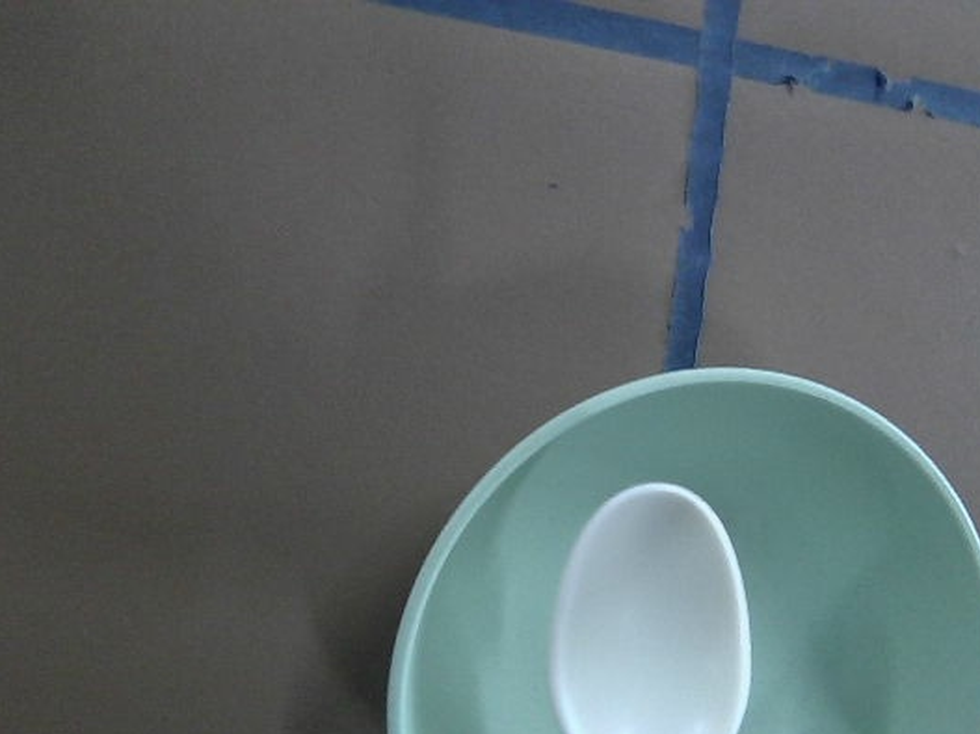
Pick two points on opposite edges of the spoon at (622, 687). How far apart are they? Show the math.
Actual span ≈ 3.6 cm
Edge pixels: (551, 687), (748, 687)
Apparent span = 748 - 551 = 197 px
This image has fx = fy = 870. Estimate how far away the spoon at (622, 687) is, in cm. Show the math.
Distance from the camera = focal length · actual span / apparent span = 870 · 3.6 / 197 = 15.9 cm
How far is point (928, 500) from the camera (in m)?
0.197
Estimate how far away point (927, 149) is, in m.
0.246
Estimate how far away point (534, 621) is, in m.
0.216
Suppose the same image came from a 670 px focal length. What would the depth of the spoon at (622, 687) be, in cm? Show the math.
Distance from the camera = focal length · actual span / apparent span = 670 · 3.6 / 197 = 12.2 cm
